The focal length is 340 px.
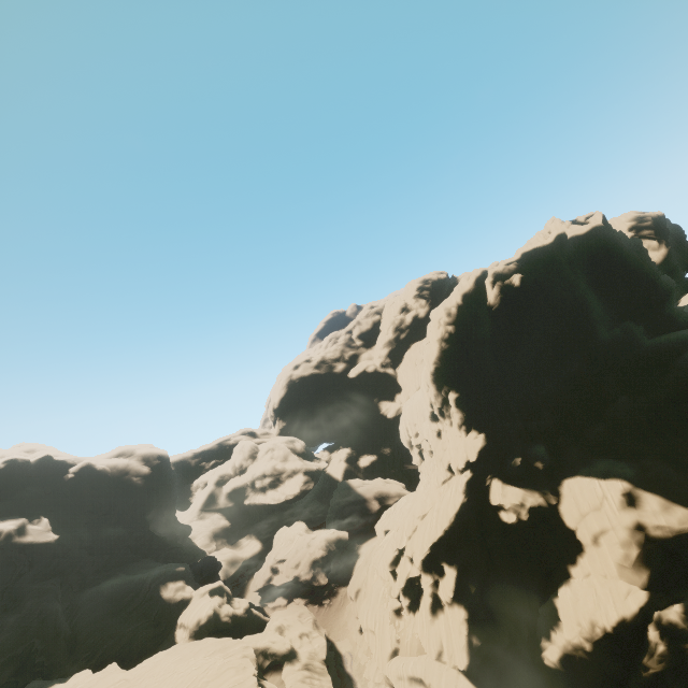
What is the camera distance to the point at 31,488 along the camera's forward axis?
57.3 meters

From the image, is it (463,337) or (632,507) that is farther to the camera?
(463,337)

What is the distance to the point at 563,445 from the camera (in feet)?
125

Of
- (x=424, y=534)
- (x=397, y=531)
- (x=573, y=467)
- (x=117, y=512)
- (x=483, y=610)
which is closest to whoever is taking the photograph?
(x=483, y=610)

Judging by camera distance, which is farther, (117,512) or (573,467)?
(117,512)

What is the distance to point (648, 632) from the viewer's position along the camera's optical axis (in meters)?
25.1

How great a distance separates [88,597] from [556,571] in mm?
59640

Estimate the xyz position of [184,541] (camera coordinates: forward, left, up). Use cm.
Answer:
(6869, 3188, -3939)

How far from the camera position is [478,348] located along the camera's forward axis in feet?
138

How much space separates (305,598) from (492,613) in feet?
123

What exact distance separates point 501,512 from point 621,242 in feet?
124

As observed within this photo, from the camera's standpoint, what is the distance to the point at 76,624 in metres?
44.7

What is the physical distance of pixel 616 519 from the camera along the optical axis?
96.1 ft

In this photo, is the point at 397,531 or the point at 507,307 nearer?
the point at 507,307

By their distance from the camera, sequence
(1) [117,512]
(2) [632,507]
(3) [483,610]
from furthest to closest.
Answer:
(1) [117,512] → (3) [483,610] → (2) [632,507]

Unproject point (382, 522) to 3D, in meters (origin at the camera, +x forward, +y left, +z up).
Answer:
(63.28, -7.02, -32.93)

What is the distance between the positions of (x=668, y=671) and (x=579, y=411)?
22126 mm

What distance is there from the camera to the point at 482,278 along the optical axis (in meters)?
42.6

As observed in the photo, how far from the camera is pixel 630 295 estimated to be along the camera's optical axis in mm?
44031

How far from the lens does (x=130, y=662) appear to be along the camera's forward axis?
1694 inches

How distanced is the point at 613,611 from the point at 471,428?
19.2m

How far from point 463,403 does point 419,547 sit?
1690 centimetres

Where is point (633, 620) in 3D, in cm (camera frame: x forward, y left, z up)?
(2592, -2183, -2086)
